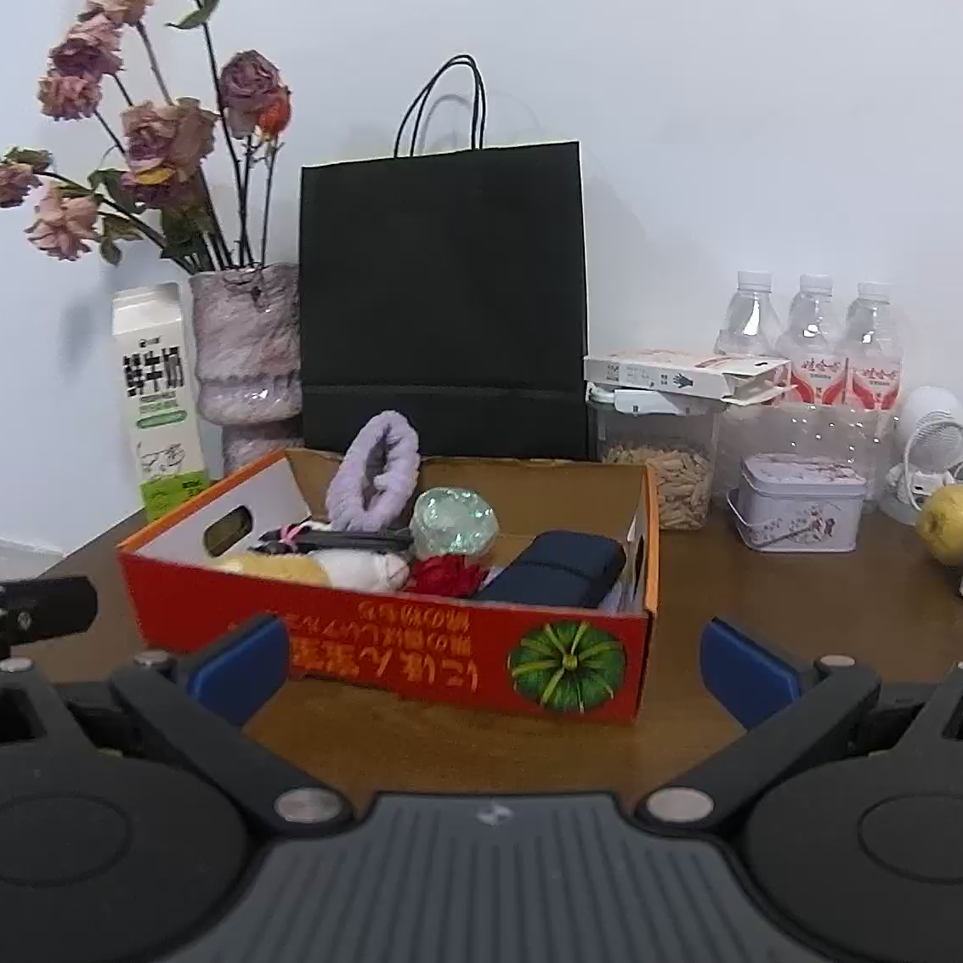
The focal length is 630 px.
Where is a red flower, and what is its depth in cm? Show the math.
Position in the image: (444, 577)
Edge pixels: (411, 571), (484, 579)
Size in the image = √((484 - 411)² + (579 - 571)²) = 73 px
Physical size ≈ 4.8 cm
Distance = focal length × physical size / size in the image = 630 × 4.8 / 73 = 41.4 cm
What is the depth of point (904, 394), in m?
0.55
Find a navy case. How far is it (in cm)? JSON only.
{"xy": [555, 581], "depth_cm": 39.1}
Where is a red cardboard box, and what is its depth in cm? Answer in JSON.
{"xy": [410, 643], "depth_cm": 31.4}
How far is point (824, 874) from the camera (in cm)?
4.2
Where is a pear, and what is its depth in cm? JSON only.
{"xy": [955, 522], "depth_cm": 40.7}
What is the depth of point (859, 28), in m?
0.44
